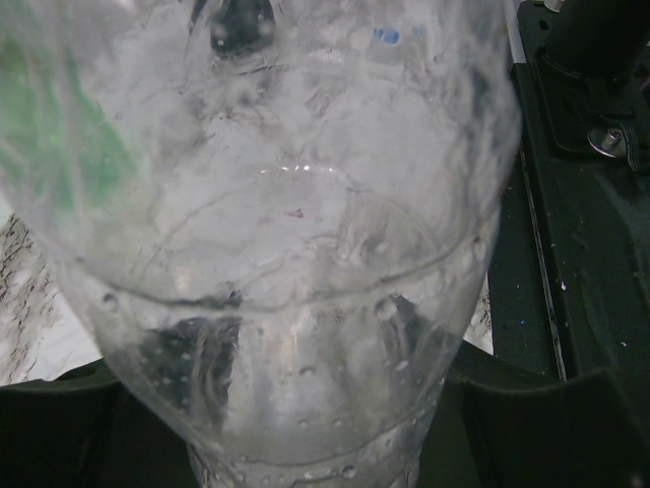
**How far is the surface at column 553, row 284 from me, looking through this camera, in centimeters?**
About 21.5 cm

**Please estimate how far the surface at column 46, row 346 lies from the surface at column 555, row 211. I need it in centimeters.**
About 28.6 cm

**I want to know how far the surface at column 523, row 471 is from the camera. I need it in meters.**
About 0.050 m

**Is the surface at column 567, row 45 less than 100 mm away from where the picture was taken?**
No

